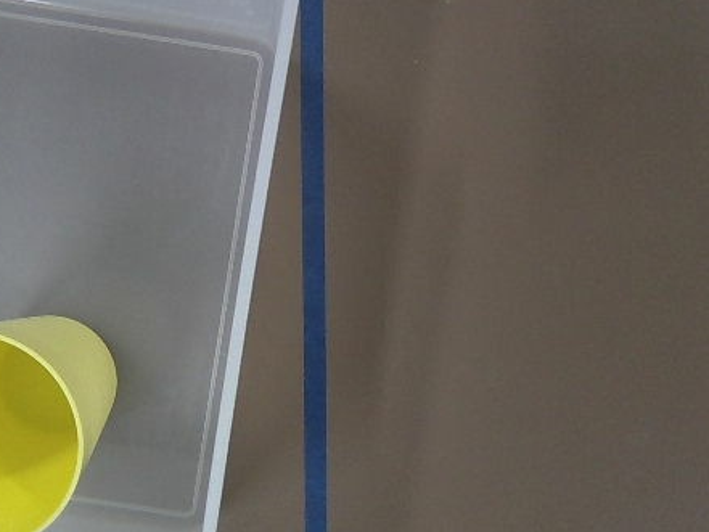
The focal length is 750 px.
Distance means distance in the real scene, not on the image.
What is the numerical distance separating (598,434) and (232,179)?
198mm

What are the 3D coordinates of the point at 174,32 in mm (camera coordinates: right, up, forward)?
(-77, 100, 312)

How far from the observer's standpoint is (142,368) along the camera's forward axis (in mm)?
329

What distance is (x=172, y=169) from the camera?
32.0cm

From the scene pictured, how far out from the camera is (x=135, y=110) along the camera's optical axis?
316 millimetres

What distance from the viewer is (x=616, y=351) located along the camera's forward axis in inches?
13.36

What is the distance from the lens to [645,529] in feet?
1.143

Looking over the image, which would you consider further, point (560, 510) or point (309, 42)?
point (560, 510)

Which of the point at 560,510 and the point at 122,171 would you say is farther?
the point at 560,510

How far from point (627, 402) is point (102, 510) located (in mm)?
239

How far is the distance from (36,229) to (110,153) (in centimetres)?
4.7

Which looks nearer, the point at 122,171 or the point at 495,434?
the point at 122,171

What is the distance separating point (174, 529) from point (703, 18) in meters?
0.321

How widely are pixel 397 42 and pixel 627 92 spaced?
0.334 feet

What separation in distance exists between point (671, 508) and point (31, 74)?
34.1 cm

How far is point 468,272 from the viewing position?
332 millimetres

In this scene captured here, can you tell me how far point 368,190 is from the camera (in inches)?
12.82

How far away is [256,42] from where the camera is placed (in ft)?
1.028

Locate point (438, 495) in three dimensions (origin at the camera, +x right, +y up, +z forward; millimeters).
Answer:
(37, -102, 341)

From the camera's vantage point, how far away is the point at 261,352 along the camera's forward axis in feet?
1.085

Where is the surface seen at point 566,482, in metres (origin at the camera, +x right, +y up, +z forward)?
(0.094, -0.096, 0.344)
